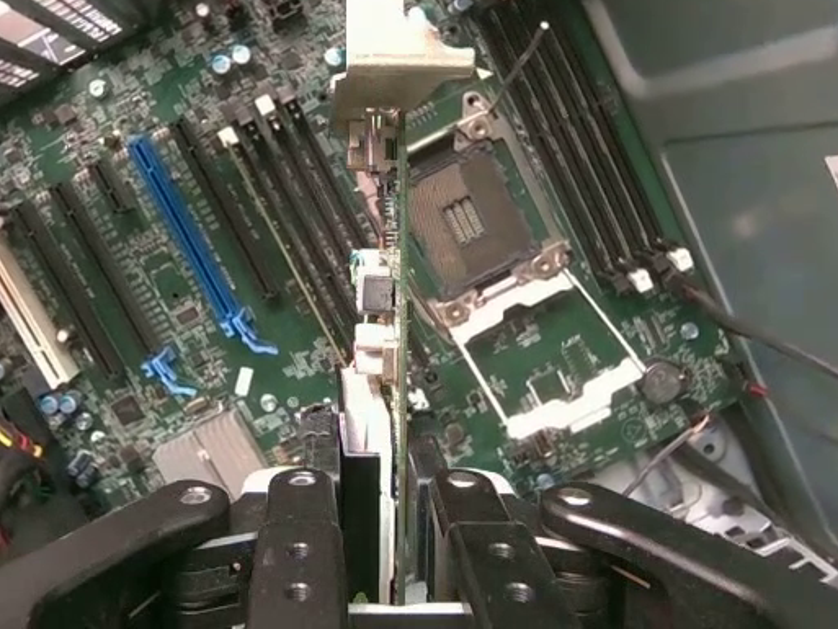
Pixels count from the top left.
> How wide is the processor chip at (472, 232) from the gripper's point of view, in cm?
Close to 4.7 cm.
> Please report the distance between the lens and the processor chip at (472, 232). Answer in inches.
Approximately 11.8 in.
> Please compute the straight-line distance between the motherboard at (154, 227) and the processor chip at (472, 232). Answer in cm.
~14.7 cm
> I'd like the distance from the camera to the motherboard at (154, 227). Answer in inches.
That's 11.7 in.
